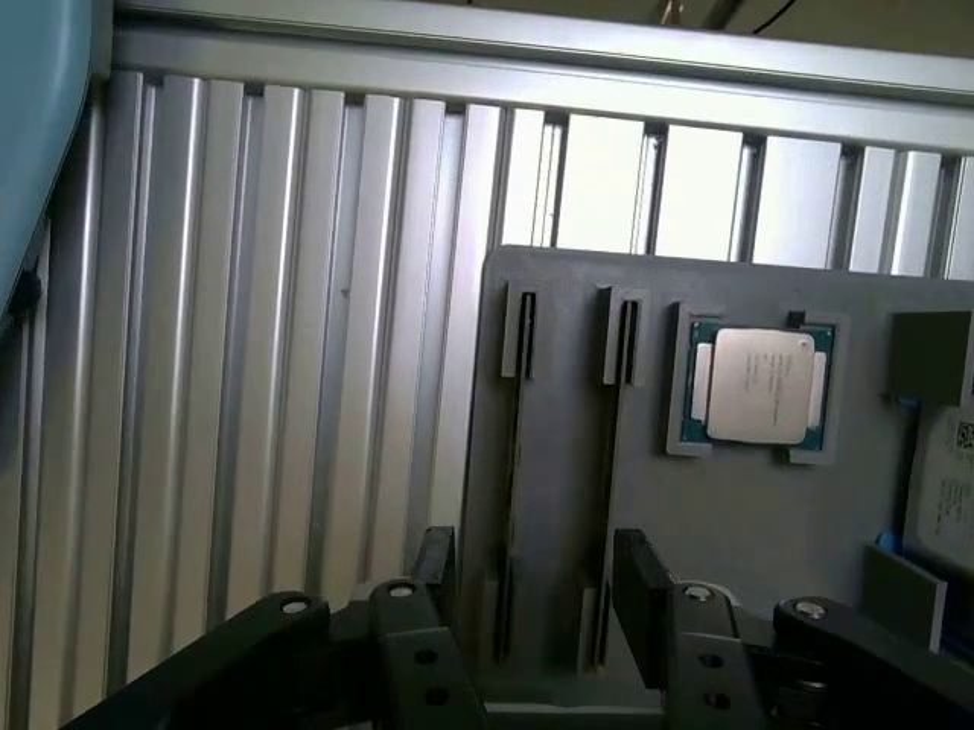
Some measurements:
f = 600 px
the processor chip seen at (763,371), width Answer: 3.8 centimeters
